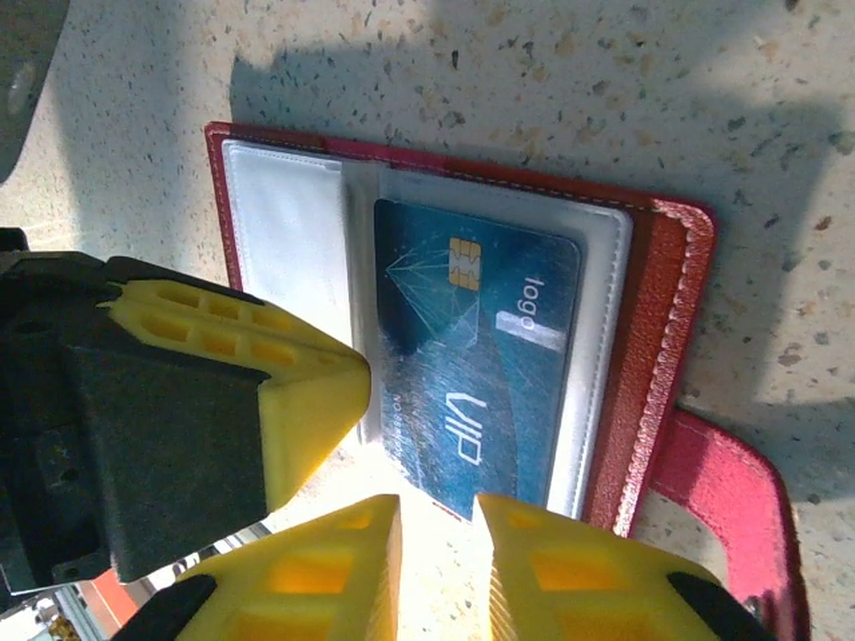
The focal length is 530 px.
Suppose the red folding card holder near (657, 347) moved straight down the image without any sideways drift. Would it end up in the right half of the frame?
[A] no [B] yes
B
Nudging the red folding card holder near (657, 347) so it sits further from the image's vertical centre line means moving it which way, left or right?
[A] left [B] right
B
